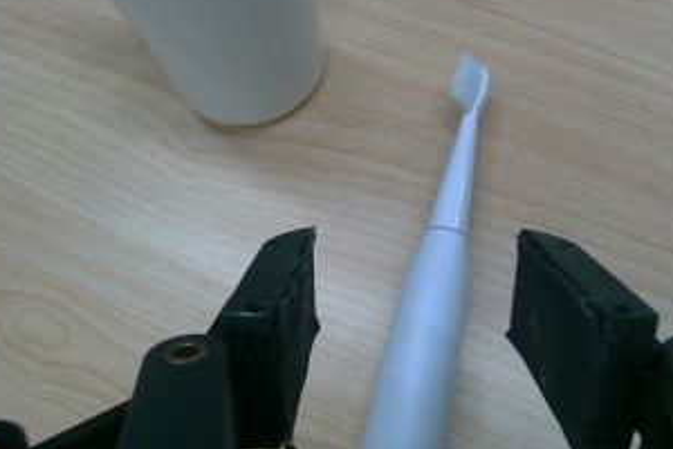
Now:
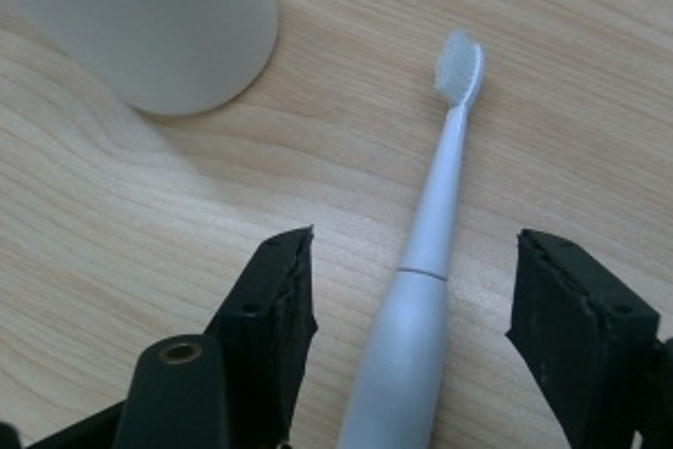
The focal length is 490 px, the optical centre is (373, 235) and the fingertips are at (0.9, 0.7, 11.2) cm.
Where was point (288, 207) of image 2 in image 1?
[332, 193]
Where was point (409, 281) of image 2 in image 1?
[437, 237]
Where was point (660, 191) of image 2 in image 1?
[637, 177]
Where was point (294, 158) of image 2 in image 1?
[337, 157]
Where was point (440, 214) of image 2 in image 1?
[460, 189]
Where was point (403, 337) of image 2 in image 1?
[430, 300]
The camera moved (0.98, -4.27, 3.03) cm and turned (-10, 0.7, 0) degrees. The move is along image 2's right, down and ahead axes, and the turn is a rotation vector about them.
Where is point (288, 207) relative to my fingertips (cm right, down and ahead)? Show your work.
Same point in image 1: (332, 193)
Lens distortion: small
Corrected for the turn = (332, 193) rotated by (10, -0.7, 0) degrees = (325, 105)
Disparity in y = 105 - 207 = -102 px
Pixels from centre = 105 - 235 = -130 px
Depth = (focal length * move down - pixels from centre * move ahead) / disparity = (490 * (-4.27) - (-130) * 3.03) / (-102) = (-2092.3 - (-393.9)) / (-102) = -1698.4 / (-102) = 16.7 cm
Right of the camera = (x - centre x) * depth / focal length = (288 - 373) * 16.7 / 490 = -2.9 cm
Down from the camera = (y - centre y) * depth / focal length = (207 - 235) * 16.7 / 490 = -1.0 cm
Offset = (right, down, depth) - fingertips = (-2.9, -1.0, 16.7) - (0.9, 0.7, 11.2) = (-3.8, -1.7, 5.5) cm
Would the fingertips close on that exact spot? no
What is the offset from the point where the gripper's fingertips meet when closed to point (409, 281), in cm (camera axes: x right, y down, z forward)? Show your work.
Same point in image 1: (437, 237)
Lens distortion: small
Corrected for the turn = (437, 237) rotated by (10, -0.7, 0) degrees = (432, 151)
Disparity in y = 151 - 281 = -130 px
Pixels from centre = 151 - 235 = -84 px
Depth = (focal length * move down - pixels from centre * move ahead) / disparity = (490 * (-4.27) - (-84) * 3.03) / (-130) = (-2092.3 - (-254.52)) / (-130) = -1837.78 / (-130) = 14.1 cm
Right of the camera = (x - centre x) * depth / focal length = (409 - 373) * 14.1 / 490 = 1.0 cm
Down from the camera = (y - centre y) * depth / focal length = (281 - 235) * 14.1 / 490 = 1.3 cm
Offset = (right, down, depth) - fingertips = (1.0, 1.3, 14.1) - (0.9, 0.7, 11.2) = (0.1, 0.6, 2.9) cm
Would the fingertips close on that exact spot? no
